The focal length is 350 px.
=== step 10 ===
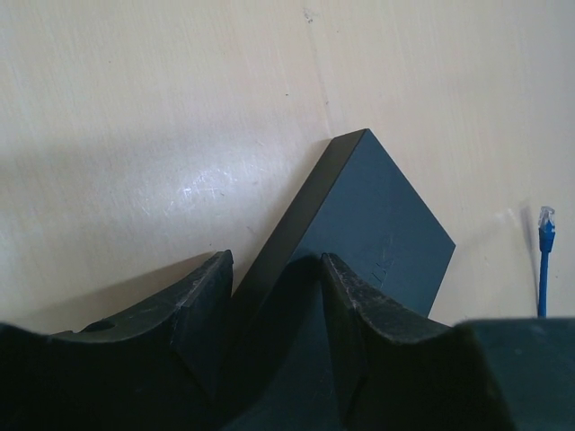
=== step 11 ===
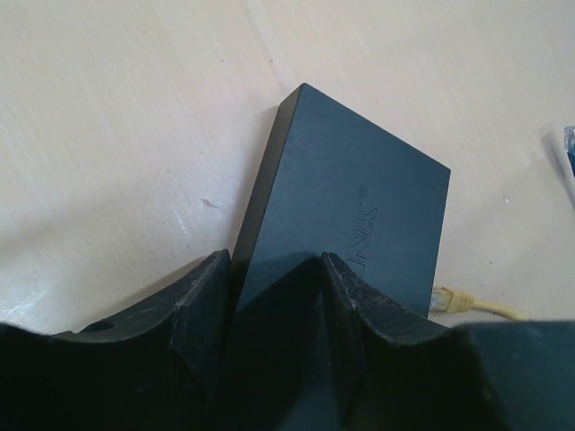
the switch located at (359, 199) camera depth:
15.7 cm
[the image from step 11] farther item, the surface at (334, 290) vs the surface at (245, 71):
the surface at (245, 71)
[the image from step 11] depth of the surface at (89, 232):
13.1 cm
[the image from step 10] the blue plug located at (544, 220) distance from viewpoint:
32.2 cm
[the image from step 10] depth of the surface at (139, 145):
13.1 cm
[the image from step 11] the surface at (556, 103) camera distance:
30.1 cm
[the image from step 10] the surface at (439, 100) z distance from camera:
24.5 cm
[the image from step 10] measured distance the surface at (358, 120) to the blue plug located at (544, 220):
24.0 cm
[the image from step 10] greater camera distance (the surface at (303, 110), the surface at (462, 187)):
the surface at (462, 187)
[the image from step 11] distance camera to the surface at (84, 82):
13.6 cm
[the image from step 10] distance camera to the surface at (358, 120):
19.8 cm
